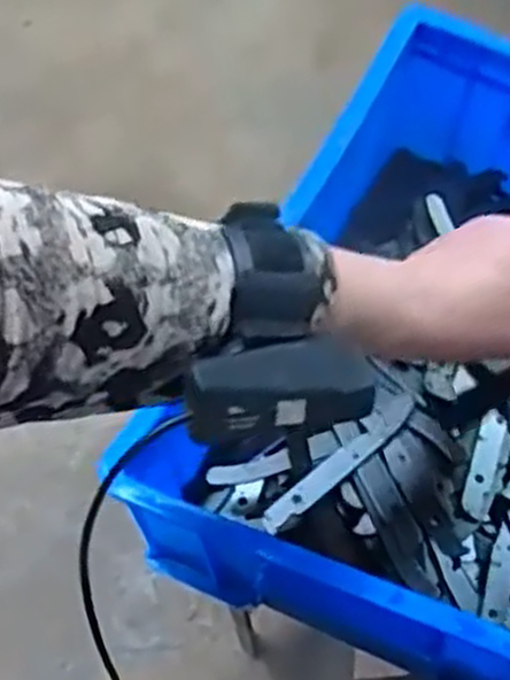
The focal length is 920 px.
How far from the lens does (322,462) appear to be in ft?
1.803

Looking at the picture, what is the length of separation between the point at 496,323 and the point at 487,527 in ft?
0.572

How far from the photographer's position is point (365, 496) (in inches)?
21.05

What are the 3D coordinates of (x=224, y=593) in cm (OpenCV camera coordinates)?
(-1.9, 16.0, 55.9)

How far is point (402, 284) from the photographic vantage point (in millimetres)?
405

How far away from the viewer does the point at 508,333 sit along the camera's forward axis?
0.433m

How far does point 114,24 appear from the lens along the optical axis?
1965mm

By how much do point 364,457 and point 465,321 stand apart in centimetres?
15.3

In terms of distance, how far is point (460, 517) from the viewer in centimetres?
53.6

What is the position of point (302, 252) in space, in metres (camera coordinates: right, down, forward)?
(0.019, -0.033, 0.380)

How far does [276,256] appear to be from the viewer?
14.64 inches

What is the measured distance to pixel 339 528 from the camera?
0.528 metres

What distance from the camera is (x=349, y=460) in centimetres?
54.7

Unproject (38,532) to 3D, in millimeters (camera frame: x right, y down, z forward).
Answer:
(-320, 286, 1331)

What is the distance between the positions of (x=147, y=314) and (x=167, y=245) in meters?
0.027
